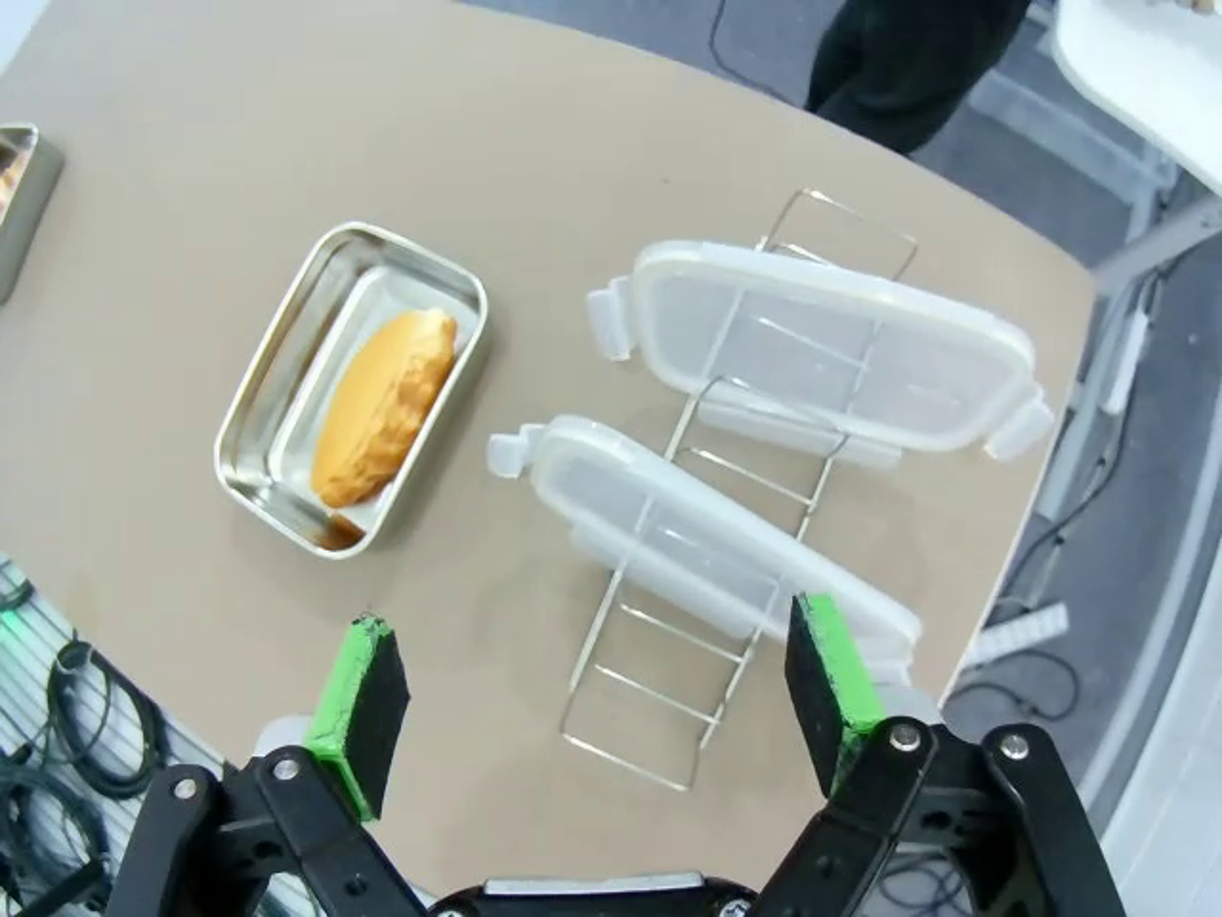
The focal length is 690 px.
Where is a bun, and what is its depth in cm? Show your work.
Pixel: (384, 405)
Edge pixels: (328, 505), (432, 307)
Apparent size = √((432 − 328)² + (505 − 307)²) = 224 px
Physical size ≈ 14.2 cm
Distance = focal length × physical size ÷ apparent size = 690 × 14.2 ÷ 224 = 43.7 cm
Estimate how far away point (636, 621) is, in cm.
41.1
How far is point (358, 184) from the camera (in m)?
0.490
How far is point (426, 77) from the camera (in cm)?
50.1
